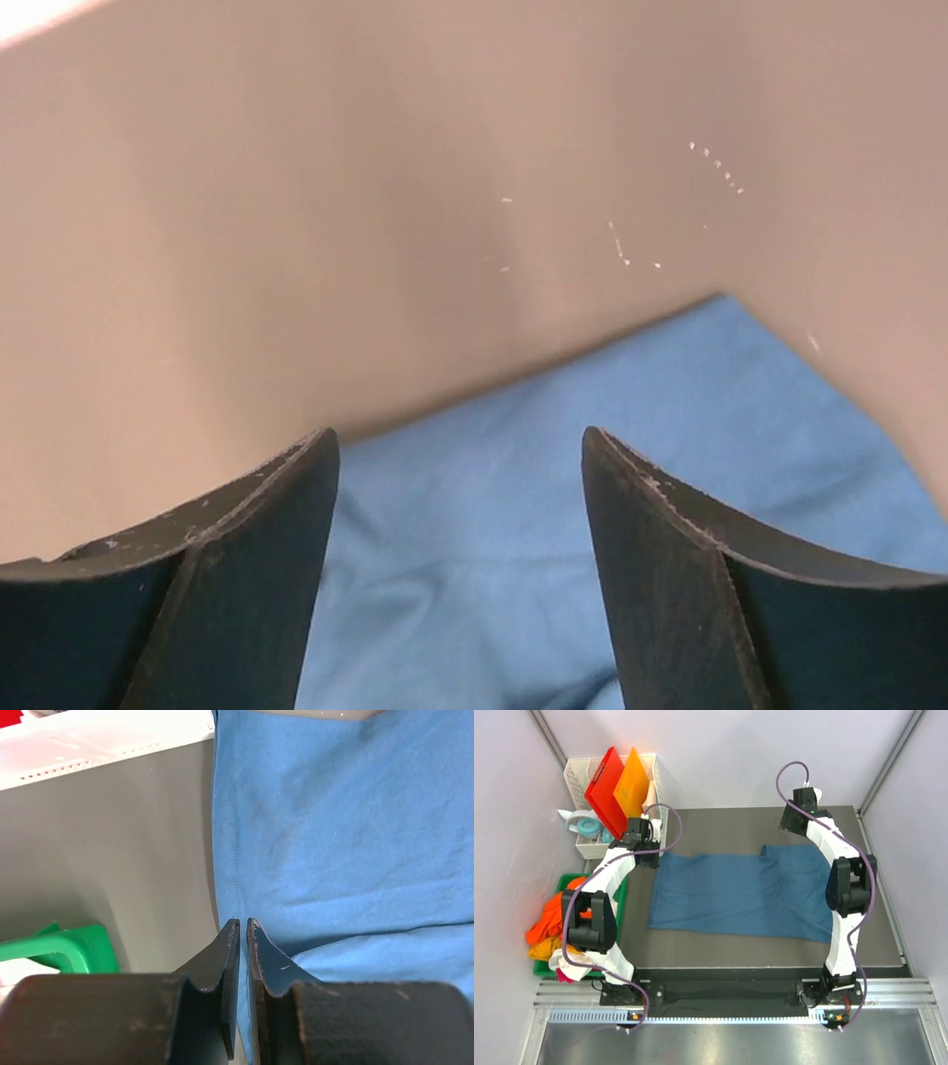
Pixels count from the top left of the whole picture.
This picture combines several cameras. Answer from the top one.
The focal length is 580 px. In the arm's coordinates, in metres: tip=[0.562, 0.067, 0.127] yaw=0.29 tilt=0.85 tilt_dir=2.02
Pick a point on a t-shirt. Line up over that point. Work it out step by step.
T-shirt: pixel (489, 488)
Where the gripper would land: (502, 398)
Gap right in the image ~ -0.005 m
Gap up in the image ~ -0.040 m
Image right, in the arm's axes = (cos(yaw), sin(yaw)) = (cos(0.29), sin(0.29)) = (0.958, 0.286)
Image up, in the arm's axes = (-sin(yaw), cos(yaw)) = (-0.286, 0.958)
Move = gap right * image right + gap up * image up = -0.005 * (0.958, 0.286) + (-0.040) * (-0.286, 0.958) = (0.007, -0.040) m
New position = tip + move = (0.562, 0.067) + (0.007, -0.040) = (0.569, 0.027) m
Distance to move = sqrt(0.007**2 + (-0.040)**2) = 0.041 m
Lined up before the move (within 0.02 m)? 0.041 >= 0.02, so no
